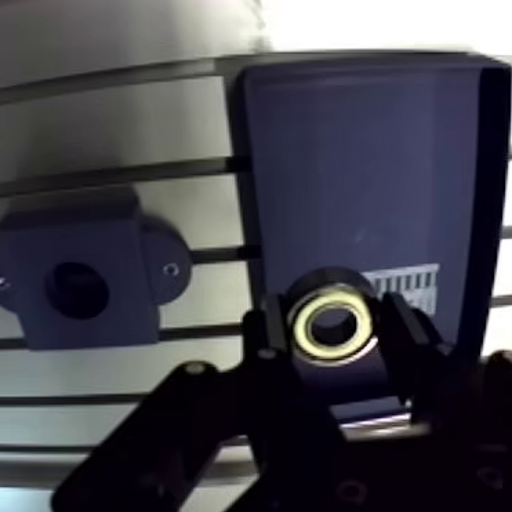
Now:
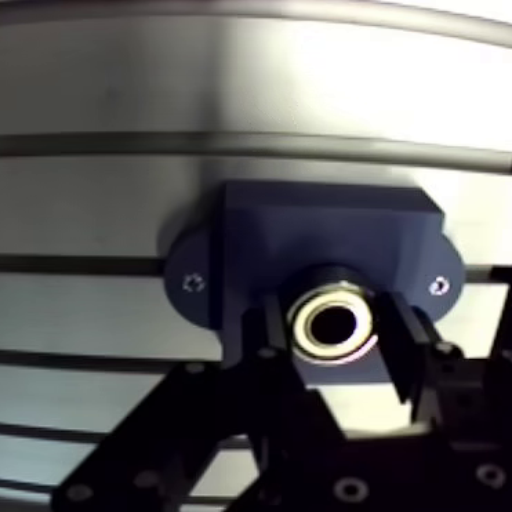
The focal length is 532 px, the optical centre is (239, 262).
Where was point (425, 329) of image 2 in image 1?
on the gripper
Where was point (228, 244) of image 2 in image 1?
[1, 258]
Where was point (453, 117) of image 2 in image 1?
[149, 143]
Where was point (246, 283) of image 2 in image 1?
[20, 281]
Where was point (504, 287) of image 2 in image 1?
[243, 264]
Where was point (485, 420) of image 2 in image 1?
on the gripper
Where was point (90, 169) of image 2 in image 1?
out of view
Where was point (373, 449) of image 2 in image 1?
on the gripper
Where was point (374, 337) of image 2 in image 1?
moved
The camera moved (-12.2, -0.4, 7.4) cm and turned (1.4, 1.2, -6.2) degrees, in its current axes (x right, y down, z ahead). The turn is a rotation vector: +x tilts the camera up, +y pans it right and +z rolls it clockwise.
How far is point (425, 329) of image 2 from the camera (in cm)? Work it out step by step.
In image 1: it moves with the camera, so can't triangulate
Depth ≈ 15.1 cm
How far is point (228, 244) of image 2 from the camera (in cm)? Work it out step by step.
In image 1: (1, 258)
Lens distortion: too large to triangulate
Depth ≈ 17.3 cm
